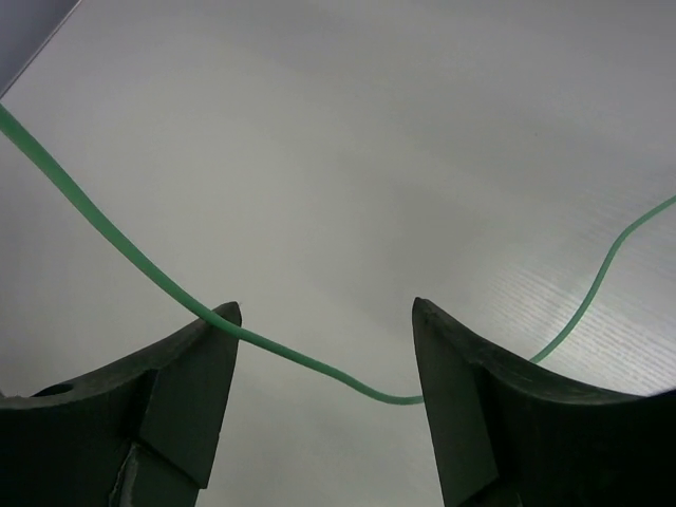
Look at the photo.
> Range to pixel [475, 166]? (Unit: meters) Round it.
0.31 m
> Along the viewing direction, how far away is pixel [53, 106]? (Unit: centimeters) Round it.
47 cm
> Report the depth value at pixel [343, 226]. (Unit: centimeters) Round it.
33 cm
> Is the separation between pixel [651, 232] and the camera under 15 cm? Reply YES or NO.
NO
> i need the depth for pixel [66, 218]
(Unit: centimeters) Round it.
41 cm
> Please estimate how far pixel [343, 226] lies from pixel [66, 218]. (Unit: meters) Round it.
0.29 m
